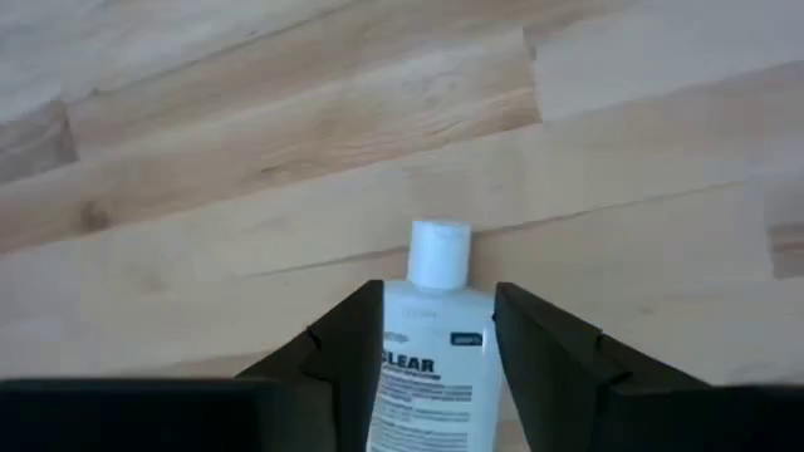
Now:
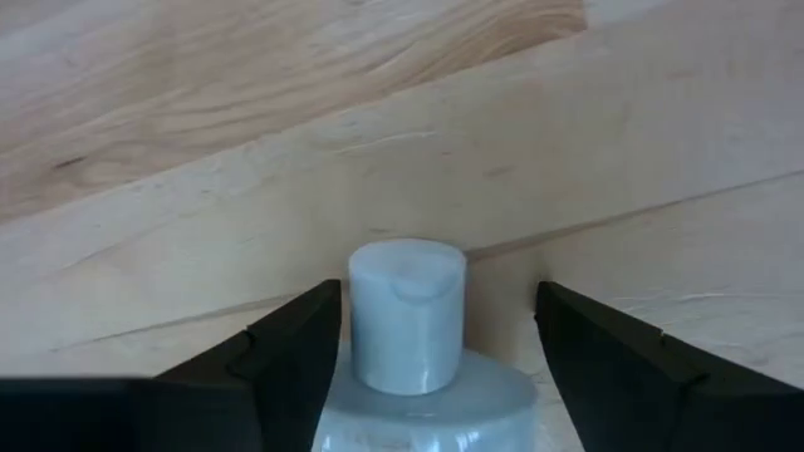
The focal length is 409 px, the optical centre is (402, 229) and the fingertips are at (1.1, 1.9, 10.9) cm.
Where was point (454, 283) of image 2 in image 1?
[464, 236]
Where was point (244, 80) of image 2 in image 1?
[372, 134]
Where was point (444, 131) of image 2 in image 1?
[470, 167]
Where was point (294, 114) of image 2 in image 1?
[394, 152]
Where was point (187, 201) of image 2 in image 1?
[330, 193]
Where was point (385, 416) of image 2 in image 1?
[421, 296]
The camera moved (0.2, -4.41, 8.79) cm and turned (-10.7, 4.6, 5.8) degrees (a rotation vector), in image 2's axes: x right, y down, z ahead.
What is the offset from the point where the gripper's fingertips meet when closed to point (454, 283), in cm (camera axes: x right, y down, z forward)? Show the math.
Match in image 1: (464, 236)
Lens distortion: small
Corrected for the turn = (464, 236) rotated by (10.7, -4.6, -5.8) degrees = (428, 155)
Shift in y = 155 - 283 = -128 px
Pixels from centre = 155 - 229 = -74 px
Depth = (focal length * move down - pixels from centre * move ahead) / shift = (409 * (-4.41) - (-74) * 8.79) / (-128) = (-1803.69 - (-650.46)) / (-128) = -1153.23 / (-128) = 9.0 cm
Right of the camera = (x - centre x) * depth / focal length = (454 - 402) * 9.0 / 409 = 1.1 cm
Down from the camera = (y - centre y) * depth / focal length = (283 - 229) * 9.0 / 409 = 1.2 cm
From the fingertips = (right, down, depth) - fingertips = (1.1, 1.2, 9.0) - (1.1, 1.9, 10.9) = (0.0, -0.7, -1.9) cm
Would the fingertips close on that exact spot? maybe
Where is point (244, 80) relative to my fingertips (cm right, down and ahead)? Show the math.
Match in image 1: (372, 134)
Lens distortion: small
Corrected for the turn = (372, 134) rotated by (10.7, -4.6, -5.8) degrees = (321, 53)
Shift in x = 321 - 244 = 77 px
Pixels from centre = 321 - 402 = -81 px
Depth = (focal length * move right - pixels from centre * move ahead) / shift = (409 * 0.2 - (-81) * 8.79) / 77 = (81.8 - (-711.99)) / 77 = 793.79 / 77 = 10.3 cm
Right of the camera = (x - centre x) * depth / focal length = (244 - 402) * 10.3 / 409 = -4.0 cm
Down from the camera = (y - centre y) * depth / focal length = (80 - 229) * 10.3 / 409 = -3.8 cm
From the fingertips = (right, down, depth) - fingertips = (-4.0, -3.8, 10.3) - (1.1, 1.9, 10.9) = (-5.1, -5.7, -0.6) cm
Would the fingertips close on that exact spot? no
